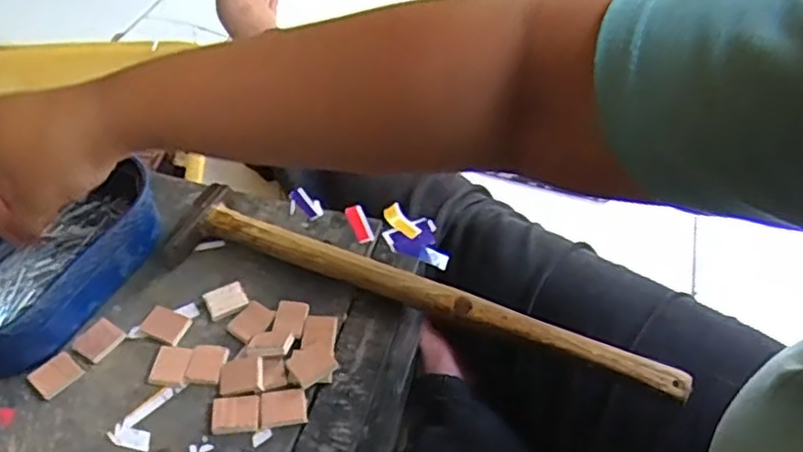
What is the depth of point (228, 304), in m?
0.410
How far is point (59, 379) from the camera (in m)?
0.376
